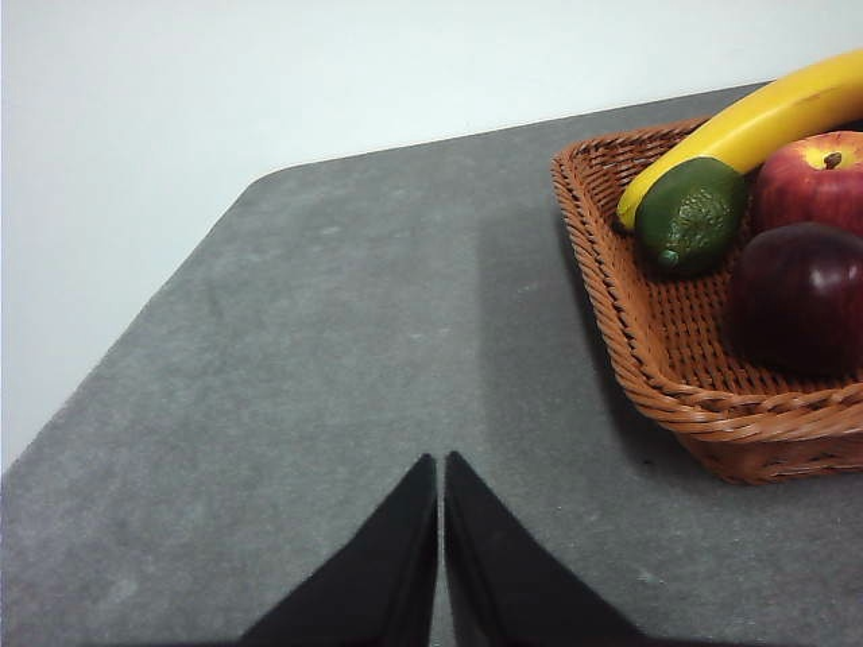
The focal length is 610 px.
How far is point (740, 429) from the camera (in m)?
0.196
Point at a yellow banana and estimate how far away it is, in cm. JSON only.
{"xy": [754, 128], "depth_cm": 37.0}
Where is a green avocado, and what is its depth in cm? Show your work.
Pixel: (692, 212)
Opposite edges: (654, 264), (728, 167)
Apparent size = sqrt((728 - 654)**2 + (264 - 167)**2) = 122 px
Physical size ~ 7.0 cm
Depth = focal length * physical size / apparent size = 610 * 7.0 / 122 = 35.0 cm
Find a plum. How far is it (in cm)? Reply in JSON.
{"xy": [797, 295], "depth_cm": 24.7}
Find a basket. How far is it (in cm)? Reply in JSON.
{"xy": [676, 364], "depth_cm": 29.8}
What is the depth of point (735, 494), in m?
0.244
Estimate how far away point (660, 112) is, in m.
0.649
